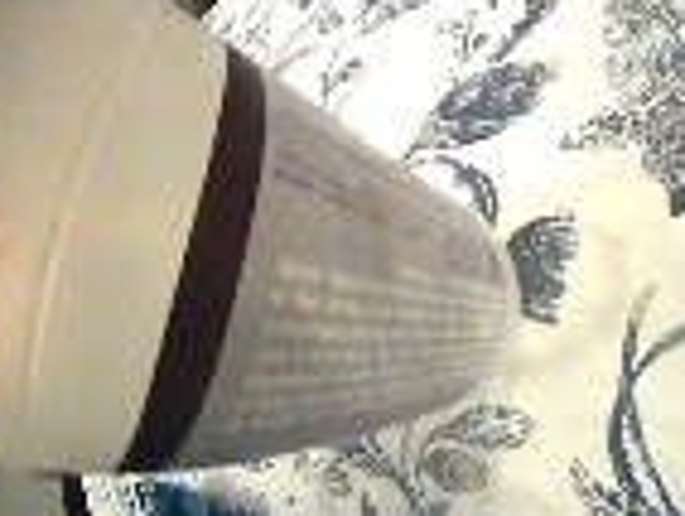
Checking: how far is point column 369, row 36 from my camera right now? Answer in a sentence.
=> The camera is separated from point column 369, row 36 by 7.7 inches.
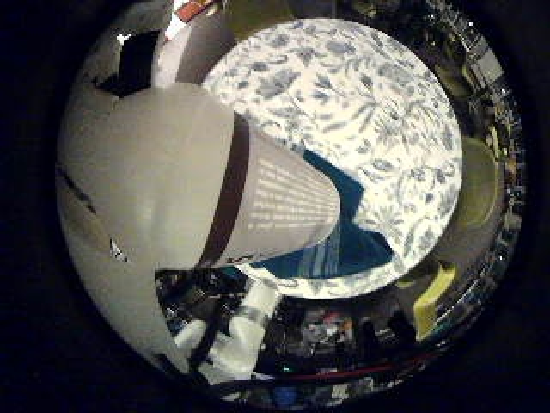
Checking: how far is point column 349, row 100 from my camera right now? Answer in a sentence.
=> The camera is separated from point column 349, row 100 by 10.5 inches.
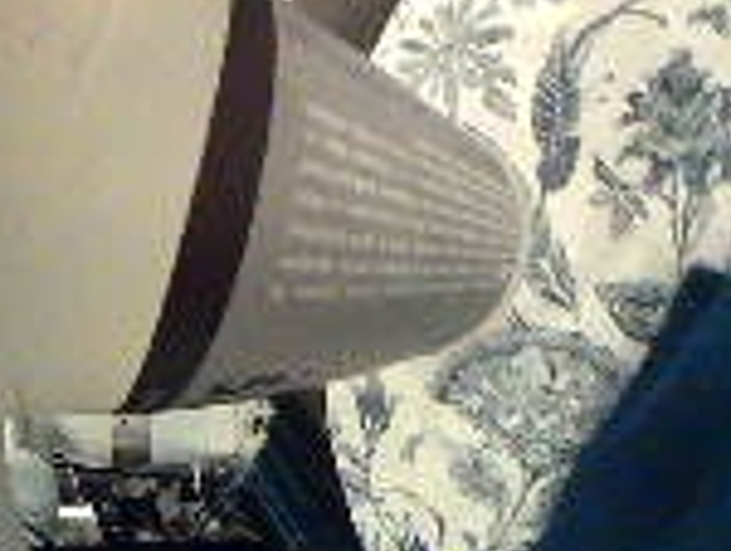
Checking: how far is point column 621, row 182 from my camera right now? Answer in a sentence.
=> The camera is separated from point column 621, row 182 by 6.5 inches.
